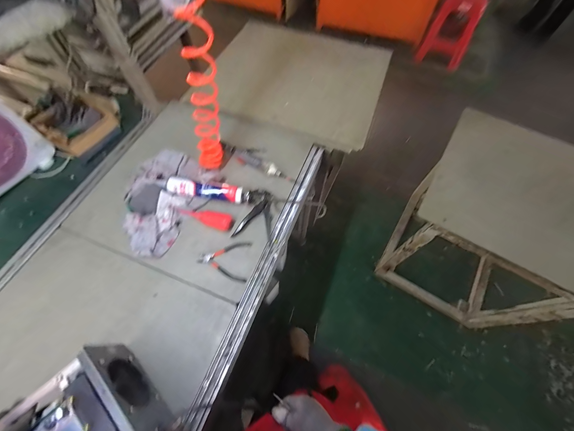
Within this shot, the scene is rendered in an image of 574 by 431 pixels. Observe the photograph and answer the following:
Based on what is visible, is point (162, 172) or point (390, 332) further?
point (390, 332)

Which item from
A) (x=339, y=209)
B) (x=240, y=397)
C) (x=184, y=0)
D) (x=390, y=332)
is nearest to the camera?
(x=184, y=0)

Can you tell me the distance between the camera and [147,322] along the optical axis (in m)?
0.629

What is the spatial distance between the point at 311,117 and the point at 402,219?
0.967 m

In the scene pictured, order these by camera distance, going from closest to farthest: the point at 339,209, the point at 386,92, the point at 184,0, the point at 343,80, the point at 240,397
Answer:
the point at 184,0
the point at 343,80
the point at 240,397
the point at 339,209
the point at 386,92

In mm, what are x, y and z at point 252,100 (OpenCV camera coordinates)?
(-142, -465, 1016)

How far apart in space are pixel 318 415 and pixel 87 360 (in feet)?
1.421

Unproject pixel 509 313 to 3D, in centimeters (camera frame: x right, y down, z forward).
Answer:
(88.6, 39.1, 99.8)

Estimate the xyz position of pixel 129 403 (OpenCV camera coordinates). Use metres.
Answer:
(-0.288, 0.343, 0.458)

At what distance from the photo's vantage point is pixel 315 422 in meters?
0.428

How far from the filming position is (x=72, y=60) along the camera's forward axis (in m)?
0.916

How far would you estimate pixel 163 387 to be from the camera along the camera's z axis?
22.21 inches

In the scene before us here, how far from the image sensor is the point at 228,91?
993mm

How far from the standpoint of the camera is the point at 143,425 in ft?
1.444

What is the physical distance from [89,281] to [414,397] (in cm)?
154.0

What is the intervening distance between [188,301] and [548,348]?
188.0 cm

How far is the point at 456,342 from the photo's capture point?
4.405ft

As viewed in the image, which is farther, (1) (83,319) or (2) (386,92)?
(2) (386,92)

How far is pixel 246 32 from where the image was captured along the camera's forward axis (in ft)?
3.966

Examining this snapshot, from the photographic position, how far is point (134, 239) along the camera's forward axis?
710 millimetres

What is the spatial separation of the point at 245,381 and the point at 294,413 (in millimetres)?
867

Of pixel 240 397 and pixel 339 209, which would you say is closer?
pixel 240 397

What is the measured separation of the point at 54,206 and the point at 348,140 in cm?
101.1
